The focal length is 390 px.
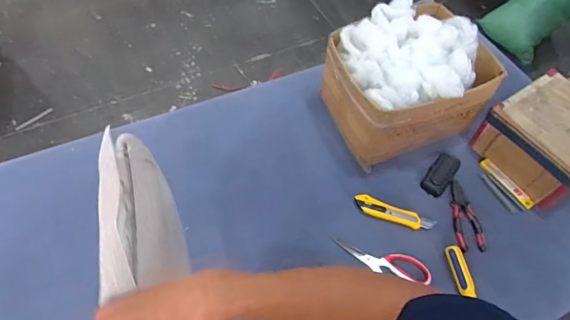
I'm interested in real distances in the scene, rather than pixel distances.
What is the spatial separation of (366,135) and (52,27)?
2220 millimetres

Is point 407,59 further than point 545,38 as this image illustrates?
No

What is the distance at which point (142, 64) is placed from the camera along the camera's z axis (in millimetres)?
2093

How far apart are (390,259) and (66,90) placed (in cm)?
185.4

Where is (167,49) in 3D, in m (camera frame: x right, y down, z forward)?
(-0.653, -0.616, 2.175)

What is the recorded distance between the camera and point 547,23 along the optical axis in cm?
215.5

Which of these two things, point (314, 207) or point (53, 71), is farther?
point (53, 71)

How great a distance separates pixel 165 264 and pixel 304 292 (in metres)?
0.171

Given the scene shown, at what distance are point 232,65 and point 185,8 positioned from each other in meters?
0.606

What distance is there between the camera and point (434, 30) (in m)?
0.766

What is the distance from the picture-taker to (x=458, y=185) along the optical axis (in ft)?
2.789

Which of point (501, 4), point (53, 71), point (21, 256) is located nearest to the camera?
point (21, 256)

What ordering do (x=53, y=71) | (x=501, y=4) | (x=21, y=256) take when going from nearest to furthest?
(x=21, y=256), (x=53, y=71), (x=501, y=4)

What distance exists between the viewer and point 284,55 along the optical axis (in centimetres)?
209.5

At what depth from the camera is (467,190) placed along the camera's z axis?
0.842 m

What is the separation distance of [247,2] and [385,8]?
68.20 inches

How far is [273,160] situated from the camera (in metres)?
0.860

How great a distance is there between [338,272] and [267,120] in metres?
0.572

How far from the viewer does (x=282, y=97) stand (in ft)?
3.198

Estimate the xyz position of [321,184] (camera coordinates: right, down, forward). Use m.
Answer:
(0.079, 0.054, 0.836)

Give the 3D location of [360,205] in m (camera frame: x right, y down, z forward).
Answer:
(0.159, 0.097, 0.821)

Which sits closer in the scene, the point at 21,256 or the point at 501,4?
the point at 21,256

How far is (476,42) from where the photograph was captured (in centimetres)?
77.2
